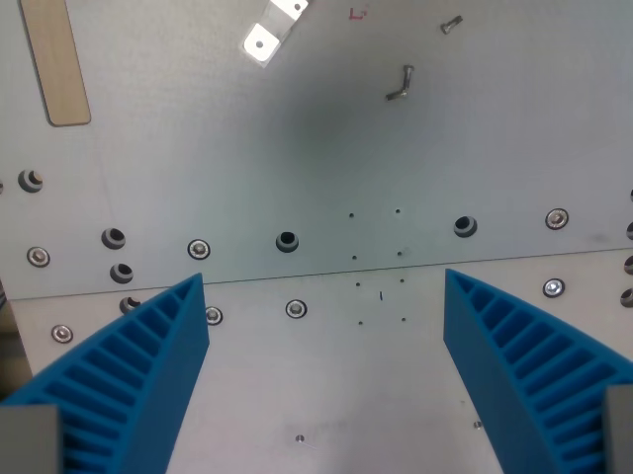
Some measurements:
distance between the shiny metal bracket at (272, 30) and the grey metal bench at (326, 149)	73 mm.
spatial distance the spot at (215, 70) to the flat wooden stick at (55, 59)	86 mm.
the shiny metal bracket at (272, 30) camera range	326 mm.
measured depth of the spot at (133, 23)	323 mm.
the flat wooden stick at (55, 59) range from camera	330 mm.
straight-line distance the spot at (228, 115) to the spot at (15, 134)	123 mm.
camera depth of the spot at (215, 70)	334 mm.
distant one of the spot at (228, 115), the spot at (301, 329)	The spot at (301, 329).
